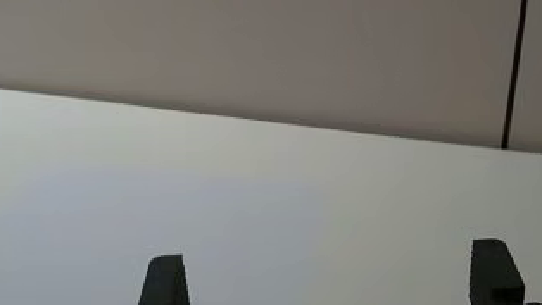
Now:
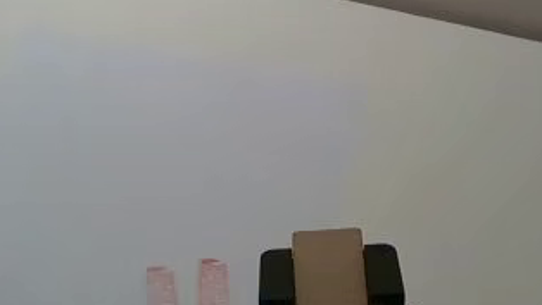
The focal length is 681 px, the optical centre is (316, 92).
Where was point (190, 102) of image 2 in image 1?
[178, 204]
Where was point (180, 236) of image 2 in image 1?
out of view
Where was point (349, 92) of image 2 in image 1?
[313, 190]
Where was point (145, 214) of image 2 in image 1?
[141, 289]
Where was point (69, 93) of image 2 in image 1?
[74, 203]
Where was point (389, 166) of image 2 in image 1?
[350, 243]
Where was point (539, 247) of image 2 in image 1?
hidden
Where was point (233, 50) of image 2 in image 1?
[214, 165]
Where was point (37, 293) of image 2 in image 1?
out of view
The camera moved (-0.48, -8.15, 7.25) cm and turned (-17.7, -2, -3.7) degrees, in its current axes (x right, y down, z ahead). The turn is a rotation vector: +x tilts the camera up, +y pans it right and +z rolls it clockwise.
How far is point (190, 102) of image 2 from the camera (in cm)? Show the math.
Same point in image 1: (178, 204)
Lens distortion: small
Corrected for the turn = (178, 204) rotated by (17.7, 2, 3.7) degrees = (203, -16)
Disparity in y = -16 - 102 = -118 px
Pixels from centre = -16 - 92 = -108 px
Depth = (focal length * move down - pixels from centre * move ahead) / disparity = (681 * (-8.15) - (-108) * 7.25) / (-118) = (-5550.15 - (-783)) / (-118) = -4767.15 / (-118) = 40.4 cm
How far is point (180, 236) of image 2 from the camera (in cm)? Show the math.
Same point in image 1: out of view, so can't triangulate
Estimated depth ~ 34.6 cm
